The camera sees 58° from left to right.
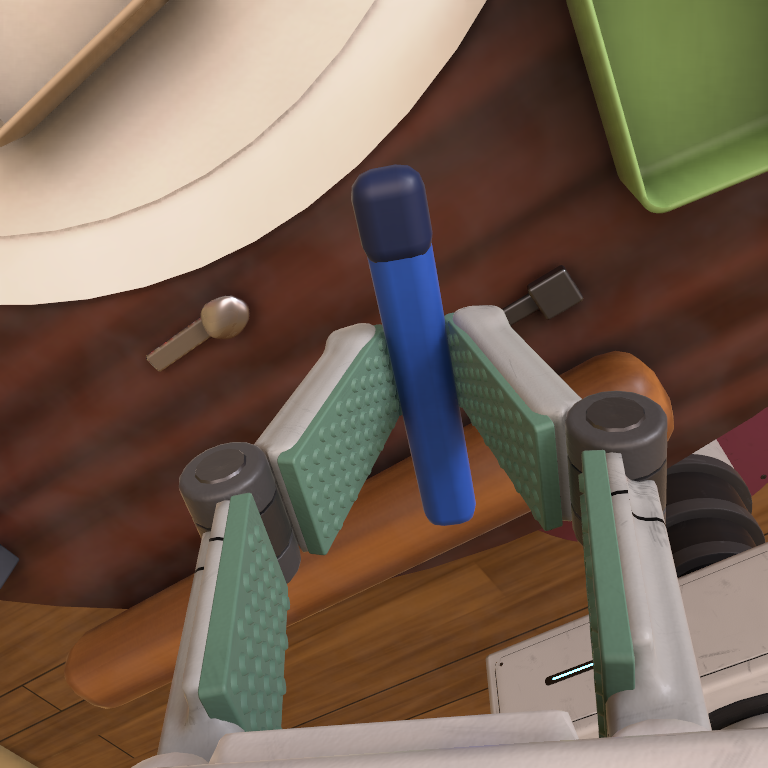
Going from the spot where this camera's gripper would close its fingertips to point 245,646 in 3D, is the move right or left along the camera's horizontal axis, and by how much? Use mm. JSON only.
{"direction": "left", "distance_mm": 28}

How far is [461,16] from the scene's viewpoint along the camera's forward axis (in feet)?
0.980

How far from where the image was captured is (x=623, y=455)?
0.107m

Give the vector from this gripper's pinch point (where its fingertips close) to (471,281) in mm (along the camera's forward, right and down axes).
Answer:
(210, 38, -54)

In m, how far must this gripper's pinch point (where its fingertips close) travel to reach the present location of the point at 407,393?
0.005

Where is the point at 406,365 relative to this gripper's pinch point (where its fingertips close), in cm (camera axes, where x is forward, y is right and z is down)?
(-0.2, -0.4, -0.4)

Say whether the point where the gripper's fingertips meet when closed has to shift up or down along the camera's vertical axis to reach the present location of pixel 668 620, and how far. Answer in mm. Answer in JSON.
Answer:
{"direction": "down", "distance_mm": 30}

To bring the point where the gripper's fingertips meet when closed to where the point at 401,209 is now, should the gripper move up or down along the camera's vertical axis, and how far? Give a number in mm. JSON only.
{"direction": "up", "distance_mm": 34}

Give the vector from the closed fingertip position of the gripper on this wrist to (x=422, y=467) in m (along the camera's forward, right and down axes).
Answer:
(0.014, 0.001, 0.021)

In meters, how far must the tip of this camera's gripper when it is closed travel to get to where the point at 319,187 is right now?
0.210

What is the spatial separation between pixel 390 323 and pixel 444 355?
0.015 metres

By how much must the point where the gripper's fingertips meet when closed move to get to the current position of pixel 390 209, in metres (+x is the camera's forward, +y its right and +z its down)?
(-0.022, -0.008, -0.034)

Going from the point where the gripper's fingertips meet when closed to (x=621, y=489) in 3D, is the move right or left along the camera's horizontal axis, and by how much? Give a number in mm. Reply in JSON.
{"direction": "right", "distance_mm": 25}

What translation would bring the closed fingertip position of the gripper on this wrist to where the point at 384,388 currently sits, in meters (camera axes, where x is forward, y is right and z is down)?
(0.000, -0.009, 0.002)

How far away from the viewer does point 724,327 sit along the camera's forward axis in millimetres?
376

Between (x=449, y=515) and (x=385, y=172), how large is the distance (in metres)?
0.089

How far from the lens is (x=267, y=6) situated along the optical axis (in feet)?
0.977

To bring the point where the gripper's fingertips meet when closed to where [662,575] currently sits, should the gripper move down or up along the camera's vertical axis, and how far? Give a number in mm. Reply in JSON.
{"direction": "down", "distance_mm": 26}

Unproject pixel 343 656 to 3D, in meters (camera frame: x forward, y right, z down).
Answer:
(1.671, -0.097, 0.656)
